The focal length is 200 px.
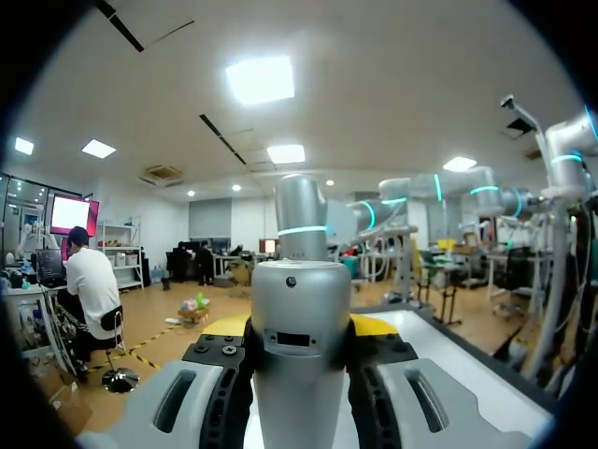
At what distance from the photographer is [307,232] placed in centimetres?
37.9

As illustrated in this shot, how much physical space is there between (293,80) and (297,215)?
74.78 inches

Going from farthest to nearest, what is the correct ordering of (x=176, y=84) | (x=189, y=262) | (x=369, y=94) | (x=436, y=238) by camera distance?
(x=189, y=262)
(x=436, y=238)
(x=369, y=94)
(x=176, y=84)

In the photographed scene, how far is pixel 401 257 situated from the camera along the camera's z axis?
2196 millimetres

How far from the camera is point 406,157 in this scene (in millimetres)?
3247

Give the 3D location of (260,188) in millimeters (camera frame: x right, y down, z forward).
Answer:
(-1127, -1112, 4944)

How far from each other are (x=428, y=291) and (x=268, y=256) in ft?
12.022

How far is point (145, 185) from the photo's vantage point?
3.637 m

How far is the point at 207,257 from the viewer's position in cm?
490.7

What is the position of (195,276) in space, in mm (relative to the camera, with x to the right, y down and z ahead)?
(-3059, 1266, 4913)

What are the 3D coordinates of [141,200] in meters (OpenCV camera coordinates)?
(-4.127, -0.788, 3.739)

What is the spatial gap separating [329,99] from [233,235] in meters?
4.369

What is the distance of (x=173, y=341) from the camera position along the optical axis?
156.5 centimetres

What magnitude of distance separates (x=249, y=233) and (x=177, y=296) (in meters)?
2.621

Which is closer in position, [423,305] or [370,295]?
[423,305]

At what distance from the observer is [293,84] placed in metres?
1.586

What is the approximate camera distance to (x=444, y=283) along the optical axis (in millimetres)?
3189

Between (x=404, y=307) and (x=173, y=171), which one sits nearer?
(x=404, y=307)

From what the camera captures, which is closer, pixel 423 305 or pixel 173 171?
pixel 423 305

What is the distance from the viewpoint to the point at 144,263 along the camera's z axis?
3684 mm

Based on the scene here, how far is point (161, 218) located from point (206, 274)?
2.063 meters

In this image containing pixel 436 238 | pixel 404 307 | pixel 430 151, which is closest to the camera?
pixel 404 307

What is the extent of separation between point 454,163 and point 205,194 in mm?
6165
